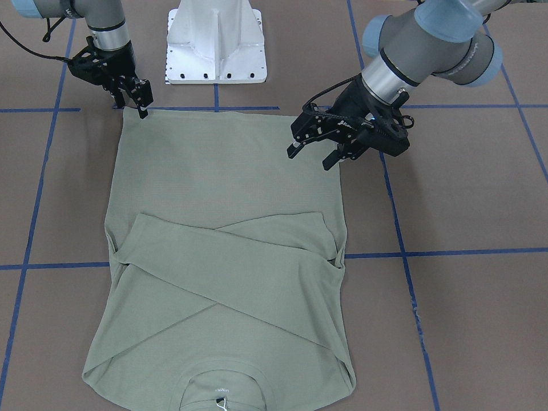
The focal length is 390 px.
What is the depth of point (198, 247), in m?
0.84
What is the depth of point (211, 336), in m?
0.77
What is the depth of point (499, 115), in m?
1.03
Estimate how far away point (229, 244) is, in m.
0.84
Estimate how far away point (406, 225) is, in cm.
88.7
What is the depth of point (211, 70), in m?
1.02
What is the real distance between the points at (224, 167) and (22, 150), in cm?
47.4
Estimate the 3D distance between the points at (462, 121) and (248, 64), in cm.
57.7
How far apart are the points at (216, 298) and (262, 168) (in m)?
0.32
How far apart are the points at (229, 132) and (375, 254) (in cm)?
44.4
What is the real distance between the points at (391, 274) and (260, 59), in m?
0.65
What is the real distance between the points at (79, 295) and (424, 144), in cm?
86.7
